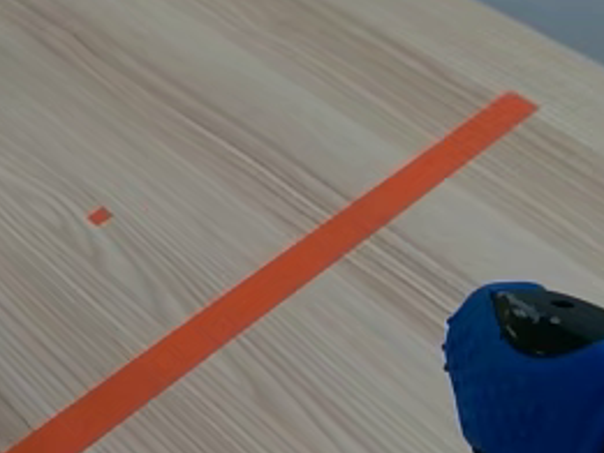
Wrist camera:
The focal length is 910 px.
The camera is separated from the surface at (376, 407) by 37.4 cm.
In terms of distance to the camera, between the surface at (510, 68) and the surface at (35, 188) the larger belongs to the surface at (510, 68).
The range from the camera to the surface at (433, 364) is 39.3 cm.
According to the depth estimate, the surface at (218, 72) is 51.3 cm from the camera.
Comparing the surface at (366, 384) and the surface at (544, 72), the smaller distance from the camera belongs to the surface at (366, 384).
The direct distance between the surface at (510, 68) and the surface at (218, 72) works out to 16.7 cm.
